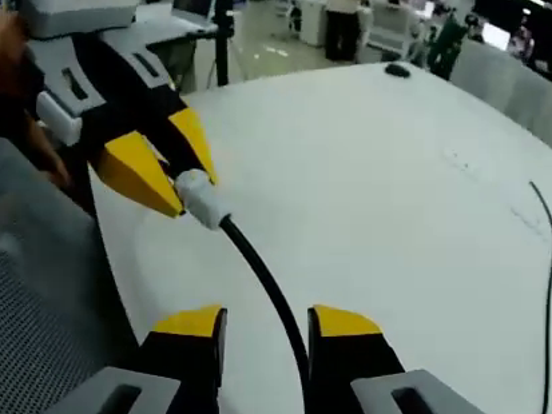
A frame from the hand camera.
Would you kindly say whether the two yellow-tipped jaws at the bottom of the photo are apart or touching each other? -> The two jaws at the bottom are apart.
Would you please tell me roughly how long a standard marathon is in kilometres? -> About 42.2 kilometres
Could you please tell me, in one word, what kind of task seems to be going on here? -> Cabling
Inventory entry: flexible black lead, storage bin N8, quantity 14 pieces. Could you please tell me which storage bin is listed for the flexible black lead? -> Bin N8
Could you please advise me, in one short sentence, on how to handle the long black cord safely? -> Please guide it gently and avoid bending it sharply or tugging on it.
